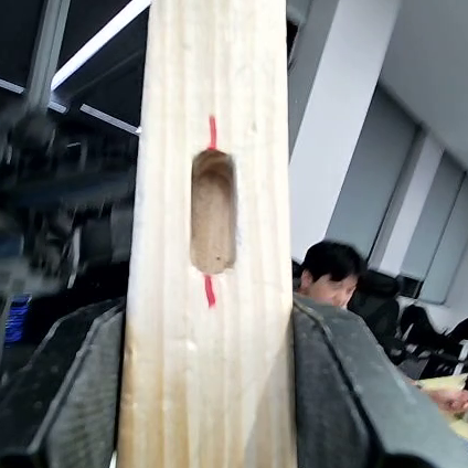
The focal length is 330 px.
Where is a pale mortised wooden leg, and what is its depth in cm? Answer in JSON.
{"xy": [209, 96], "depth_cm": 9.1}
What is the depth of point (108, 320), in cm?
7.5
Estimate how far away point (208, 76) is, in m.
0.092
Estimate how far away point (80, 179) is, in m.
0.129
